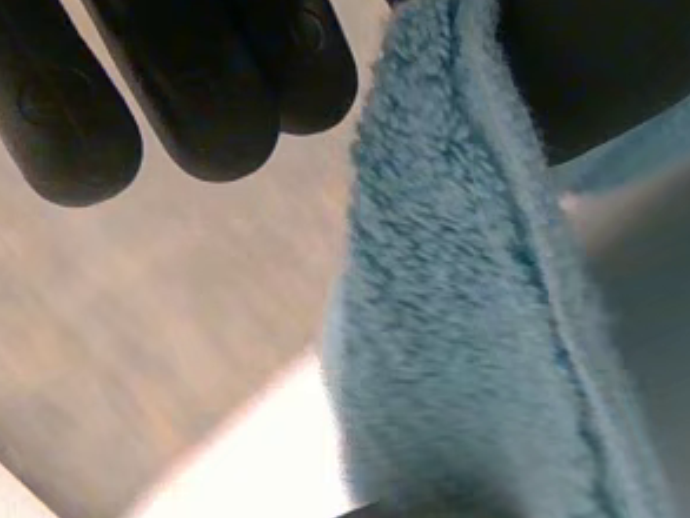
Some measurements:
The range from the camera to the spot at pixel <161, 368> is 61.4 cm.
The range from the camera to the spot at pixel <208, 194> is 59.0 cm.
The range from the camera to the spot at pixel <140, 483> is 63.0 cm.
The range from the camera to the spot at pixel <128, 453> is 62.5 cm.
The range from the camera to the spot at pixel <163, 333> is 60.8 cm.
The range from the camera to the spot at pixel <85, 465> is 62.4 cm.
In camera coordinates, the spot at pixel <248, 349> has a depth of 61.8 cm.
